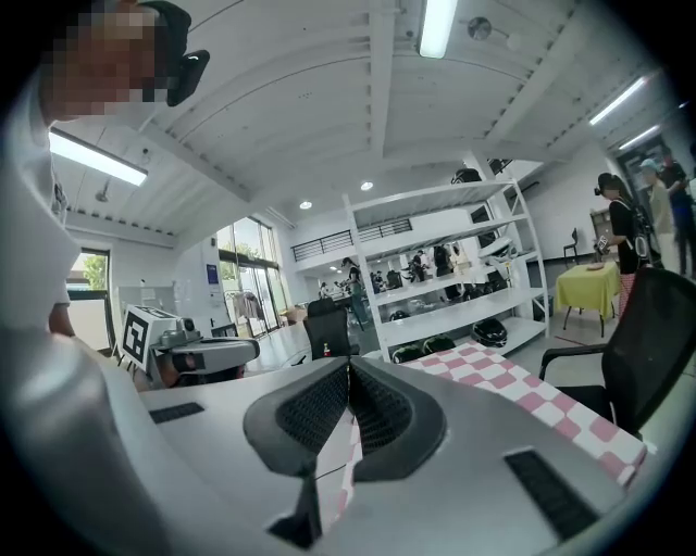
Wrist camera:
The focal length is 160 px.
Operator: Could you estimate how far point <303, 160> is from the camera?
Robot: about 1.82 m
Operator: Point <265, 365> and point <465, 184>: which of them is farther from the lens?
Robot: point <265, 365>
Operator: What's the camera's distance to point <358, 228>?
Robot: about 1.95 m
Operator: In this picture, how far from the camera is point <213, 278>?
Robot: about 3.13 m
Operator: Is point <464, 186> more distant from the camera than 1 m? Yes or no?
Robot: yes
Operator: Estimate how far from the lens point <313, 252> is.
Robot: about 6.43 m
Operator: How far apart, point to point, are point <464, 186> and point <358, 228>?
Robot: about 1.25 m
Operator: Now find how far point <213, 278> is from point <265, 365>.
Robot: about 2.31 m
